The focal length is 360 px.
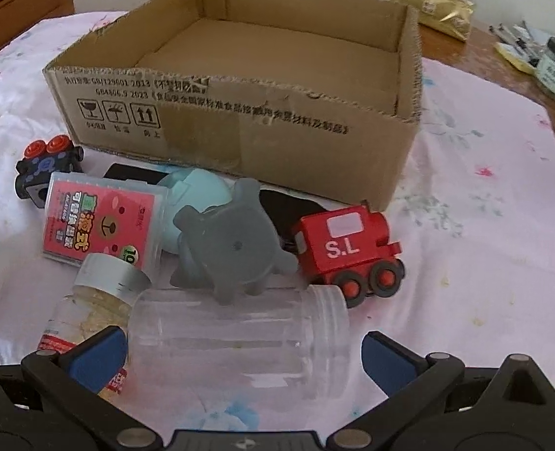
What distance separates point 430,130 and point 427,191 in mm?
78

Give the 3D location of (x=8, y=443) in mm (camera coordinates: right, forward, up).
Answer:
(-45, 41, -37)

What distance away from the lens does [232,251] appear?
13.9 centimetres

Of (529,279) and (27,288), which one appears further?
(529,279)

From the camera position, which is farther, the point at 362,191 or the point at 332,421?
the point at 362,191

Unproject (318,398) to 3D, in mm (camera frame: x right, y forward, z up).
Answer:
(21, 163, -83)

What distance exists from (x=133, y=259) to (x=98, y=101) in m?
0.116

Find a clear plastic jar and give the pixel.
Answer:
[237,337]

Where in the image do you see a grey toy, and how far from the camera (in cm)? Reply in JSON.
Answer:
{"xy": [228, 244], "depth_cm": 14.0}

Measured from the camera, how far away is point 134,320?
154mm

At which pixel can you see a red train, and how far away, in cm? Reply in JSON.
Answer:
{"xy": [348, 248], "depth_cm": 17.7}

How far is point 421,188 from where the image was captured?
0.252 m

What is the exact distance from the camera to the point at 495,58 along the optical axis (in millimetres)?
434

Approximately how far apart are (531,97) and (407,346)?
0.405 metres

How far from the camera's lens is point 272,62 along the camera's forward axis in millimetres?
326

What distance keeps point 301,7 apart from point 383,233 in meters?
0.298

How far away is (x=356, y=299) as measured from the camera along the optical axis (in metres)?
0.174

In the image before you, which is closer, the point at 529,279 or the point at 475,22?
the point at 529,279

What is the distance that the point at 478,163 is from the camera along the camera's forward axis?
27.8 centimetres

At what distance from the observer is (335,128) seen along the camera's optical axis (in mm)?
188
